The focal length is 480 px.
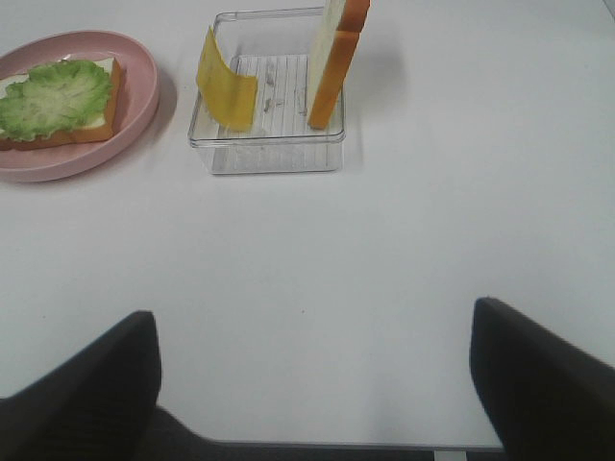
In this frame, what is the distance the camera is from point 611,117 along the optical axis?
1.476ft

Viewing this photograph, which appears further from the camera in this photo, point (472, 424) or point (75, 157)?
point (75, 157)

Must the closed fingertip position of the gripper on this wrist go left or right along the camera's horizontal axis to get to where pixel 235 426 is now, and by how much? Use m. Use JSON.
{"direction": "left", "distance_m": 0.048}

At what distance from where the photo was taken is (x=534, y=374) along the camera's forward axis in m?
0.092

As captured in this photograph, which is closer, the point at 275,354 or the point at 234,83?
the point at 275,354

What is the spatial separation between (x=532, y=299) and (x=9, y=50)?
0.631 meters

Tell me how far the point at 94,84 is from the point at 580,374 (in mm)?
509

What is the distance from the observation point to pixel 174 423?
1.066 ft

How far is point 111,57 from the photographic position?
1.790ft

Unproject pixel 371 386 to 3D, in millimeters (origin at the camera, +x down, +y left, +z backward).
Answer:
(117, -43, -327)

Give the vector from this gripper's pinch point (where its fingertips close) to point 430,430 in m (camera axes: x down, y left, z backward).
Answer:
(0.107, -0.078, -0.188)

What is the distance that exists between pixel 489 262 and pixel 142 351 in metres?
0.318

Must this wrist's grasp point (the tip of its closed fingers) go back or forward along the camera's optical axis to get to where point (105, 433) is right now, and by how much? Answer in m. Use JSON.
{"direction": "back", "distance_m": 0.029}

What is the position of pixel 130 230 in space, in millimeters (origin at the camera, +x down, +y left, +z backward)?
(15, 154, -418)

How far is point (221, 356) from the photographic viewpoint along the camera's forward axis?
0.347 meters

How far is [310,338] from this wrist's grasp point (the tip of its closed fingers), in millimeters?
236

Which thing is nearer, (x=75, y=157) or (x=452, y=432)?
(x=452, y=432)

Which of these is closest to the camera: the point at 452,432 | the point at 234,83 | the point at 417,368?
the point at 452,432

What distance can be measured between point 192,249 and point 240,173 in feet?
0.280

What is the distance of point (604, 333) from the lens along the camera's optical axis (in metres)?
0.334

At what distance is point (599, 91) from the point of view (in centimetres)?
47.1

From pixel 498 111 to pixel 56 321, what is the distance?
42.9 cm

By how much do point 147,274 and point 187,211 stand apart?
6.5 centimetres

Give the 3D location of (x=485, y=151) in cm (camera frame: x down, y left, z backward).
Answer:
(-5.7, -16.2, -43.8)

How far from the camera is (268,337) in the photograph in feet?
1.156

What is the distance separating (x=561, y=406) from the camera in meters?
0.083

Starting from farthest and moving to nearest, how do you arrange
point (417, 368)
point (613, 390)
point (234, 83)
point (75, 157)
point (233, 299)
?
1. point (234, 83)
2. point (75, 157)
3. point (233, 299)
4. point (417, 368)
5. point (613, 390)
